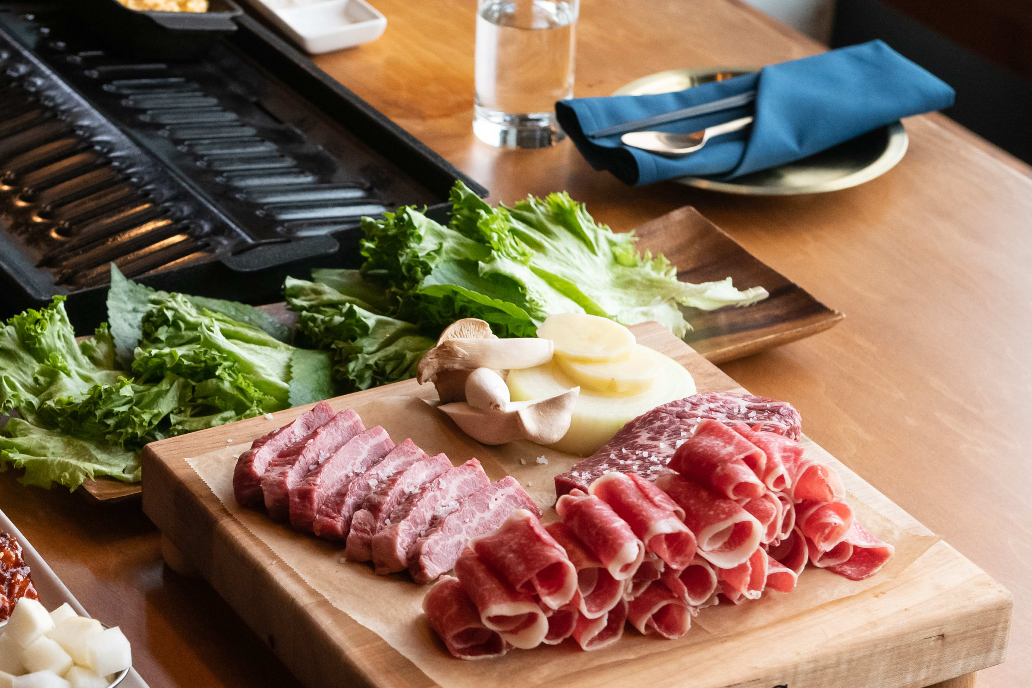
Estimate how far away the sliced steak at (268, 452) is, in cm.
203.4
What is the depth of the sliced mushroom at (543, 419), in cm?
208.2
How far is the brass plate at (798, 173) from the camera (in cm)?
245.4
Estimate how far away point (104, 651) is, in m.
1.94
